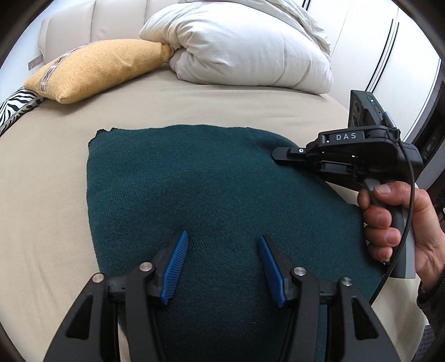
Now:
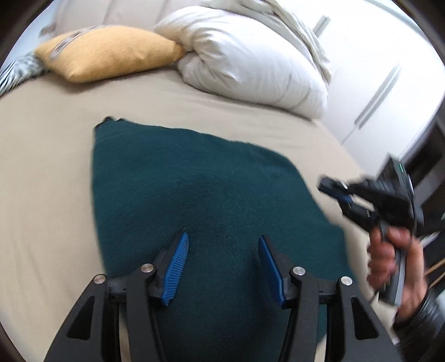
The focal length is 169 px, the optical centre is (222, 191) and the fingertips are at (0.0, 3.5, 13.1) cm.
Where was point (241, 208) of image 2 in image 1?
[240, 200]
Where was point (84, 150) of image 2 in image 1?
[80, 166]
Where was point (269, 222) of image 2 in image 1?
[274, 211]
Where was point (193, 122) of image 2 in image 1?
[189, 116]
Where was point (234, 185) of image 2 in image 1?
[231, 176]
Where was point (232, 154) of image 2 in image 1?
[229, 142]
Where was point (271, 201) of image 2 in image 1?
[275, 188]
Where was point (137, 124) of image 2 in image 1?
[128, 130]
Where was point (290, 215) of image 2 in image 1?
[299, 198]
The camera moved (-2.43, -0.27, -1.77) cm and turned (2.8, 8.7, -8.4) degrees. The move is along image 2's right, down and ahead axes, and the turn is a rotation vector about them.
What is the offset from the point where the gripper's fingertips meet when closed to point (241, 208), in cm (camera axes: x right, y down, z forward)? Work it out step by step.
Same point in image 1: (240, 200)
Lens distortion: small
Without the rotation = (240, 200) rotated by (-2.8, -8.7, 8.4) degrees = (212, 209)
Disparity in x = 212 - 241 = -29 px
Pixels from centre = 212 - 222 = -10 px
Depth = (focal length × move right - pixels from centre × move ahead) / disparity = (169 × (-2.43) - (-10) × (-1.77)) / (-29) = (-410.67 - 17.7) / (-29) = -428.37 / (-29) = 14.8 cm
Right of the camera = (x - centre x) × depth / focal length = (241 - 222) × 14.8 / 169 = 1.7 cm
Down from the camera = (y - centre y) × depth / focal length = (208 - 191) × 14.8 / 169 = 1.5 cm
Offset = (right, down, depth) - fingertips = (1.7, 1.5, 14.8) - (0.0, 3.5, 13.1) = (1.7, -2.0, 1.7) cm
Would closing now pinch that exact spot? no
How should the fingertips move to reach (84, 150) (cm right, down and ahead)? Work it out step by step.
Same point in image 1: (80, 166)
Lens distortion: too large to triangulate
Depth by eye ≈ 13.6 cm
Right of the camera ≈ -15.1 cm
Down from the camera ≈ -4.5 cm
Offset = (right, down, depth) - fingertips = (-15.1, -4.5, 13.6) - (0.0, 3.5, 13.1) = (-15.1, -8.0, 0.5) cm
Would closing now pinch that exact spot? no
